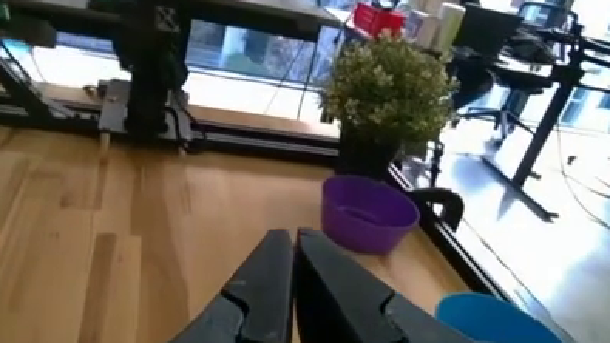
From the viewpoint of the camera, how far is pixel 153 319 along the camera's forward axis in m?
0.40

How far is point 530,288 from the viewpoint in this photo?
7.911ft

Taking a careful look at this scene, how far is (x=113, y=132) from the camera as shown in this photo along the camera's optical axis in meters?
0.65

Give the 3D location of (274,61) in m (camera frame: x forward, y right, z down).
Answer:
(3.440, -0.222, -0.764)

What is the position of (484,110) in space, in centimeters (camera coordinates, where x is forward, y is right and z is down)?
(393.2, 133.5, -46.3)

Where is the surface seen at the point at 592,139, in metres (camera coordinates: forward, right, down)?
(4.776, 2.558, -0.288)

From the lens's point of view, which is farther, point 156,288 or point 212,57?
point 212,57

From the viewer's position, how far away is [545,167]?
12.869 ft

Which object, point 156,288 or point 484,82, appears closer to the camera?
point 156,288

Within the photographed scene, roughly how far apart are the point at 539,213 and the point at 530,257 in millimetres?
628

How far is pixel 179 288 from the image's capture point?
0.45 meters

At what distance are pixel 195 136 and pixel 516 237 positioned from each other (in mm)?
2544

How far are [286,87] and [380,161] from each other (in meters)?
2.90

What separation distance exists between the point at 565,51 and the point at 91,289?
3132 millimetres

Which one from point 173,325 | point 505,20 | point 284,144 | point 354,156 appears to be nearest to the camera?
point 173,325

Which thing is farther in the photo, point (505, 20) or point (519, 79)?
point (519, 79)

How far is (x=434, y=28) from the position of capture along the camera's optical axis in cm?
250.6

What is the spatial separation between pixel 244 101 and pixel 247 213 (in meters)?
2.65

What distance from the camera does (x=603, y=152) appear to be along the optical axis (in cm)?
466.5

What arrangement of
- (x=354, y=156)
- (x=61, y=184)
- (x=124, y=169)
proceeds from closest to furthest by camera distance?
(x=61, y=184) < (x=124, y=169) < (x=354, y=156)

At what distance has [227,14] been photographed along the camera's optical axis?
1119mm

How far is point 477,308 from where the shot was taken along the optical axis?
48.2 centimetres

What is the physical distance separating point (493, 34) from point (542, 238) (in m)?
1.16
